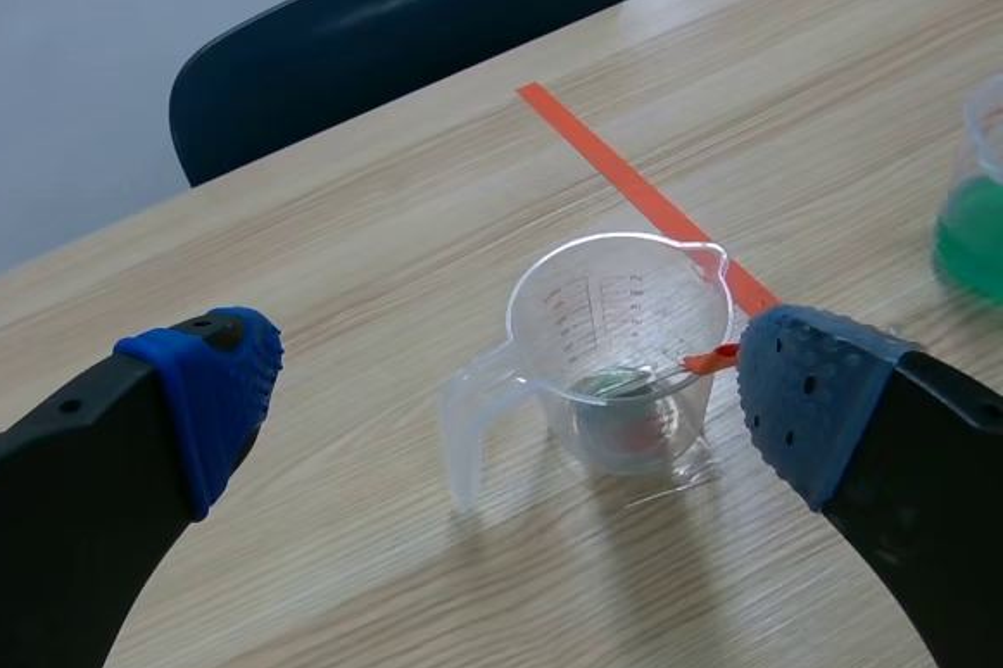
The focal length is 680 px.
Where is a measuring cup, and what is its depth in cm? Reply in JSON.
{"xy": [606, 315], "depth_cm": 34.3}
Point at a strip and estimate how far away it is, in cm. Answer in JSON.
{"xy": [751, 296], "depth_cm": 37.9}
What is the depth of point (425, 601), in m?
0.310
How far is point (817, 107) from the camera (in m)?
0.471
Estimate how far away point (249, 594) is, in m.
0.330
